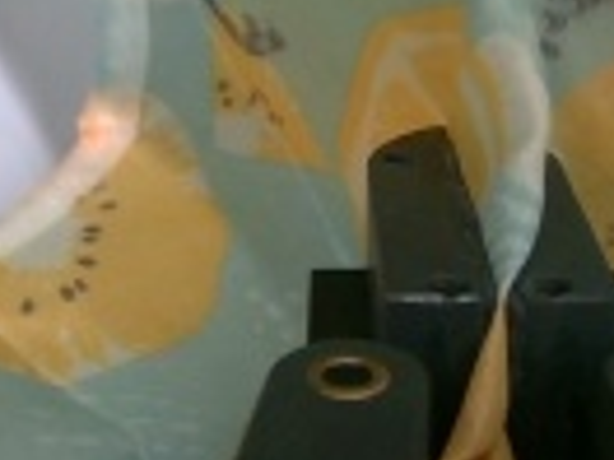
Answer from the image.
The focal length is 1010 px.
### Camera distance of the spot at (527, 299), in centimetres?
Close to 7.9 cm.

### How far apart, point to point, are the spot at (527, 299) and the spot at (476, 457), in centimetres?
They're about 1.3 cm apart.

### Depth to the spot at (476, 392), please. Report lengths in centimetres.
About 8.1 cm from the camera.

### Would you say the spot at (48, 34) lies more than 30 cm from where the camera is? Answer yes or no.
No.

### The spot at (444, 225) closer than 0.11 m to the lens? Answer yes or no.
Yes.

